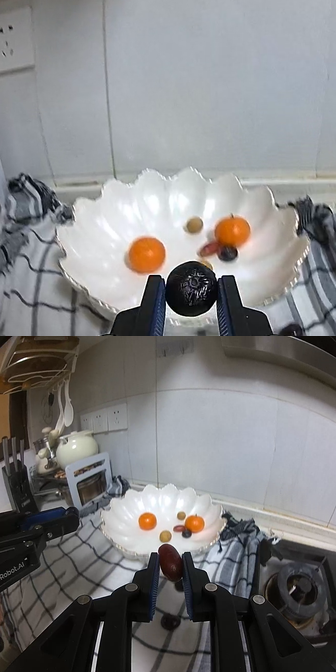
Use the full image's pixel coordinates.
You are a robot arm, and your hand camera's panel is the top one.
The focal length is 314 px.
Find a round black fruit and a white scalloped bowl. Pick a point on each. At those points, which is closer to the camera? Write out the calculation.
Round black fruit: pixel (192, 287), depth ≈ 11.8 cm
White scalloped bowl: pixel (113, 215), depth ≈ 41.4 cm
Comparison: 11.8 < 41.4
Closer to the camera: round black fruit
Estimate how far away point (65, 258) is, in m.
0.30
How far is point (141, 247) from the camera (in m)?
0.36
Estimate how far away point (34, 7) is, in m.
0.34
